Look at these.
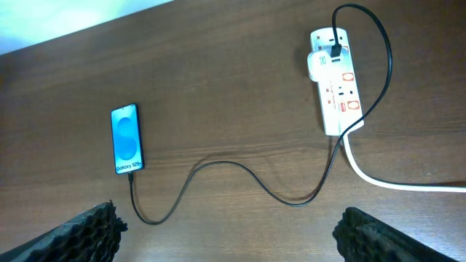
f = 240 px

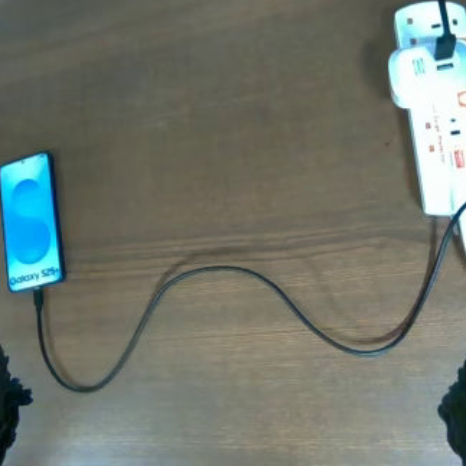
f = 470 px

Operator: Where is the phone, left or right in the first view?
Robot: left
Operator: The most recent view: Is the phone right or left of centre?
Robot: left
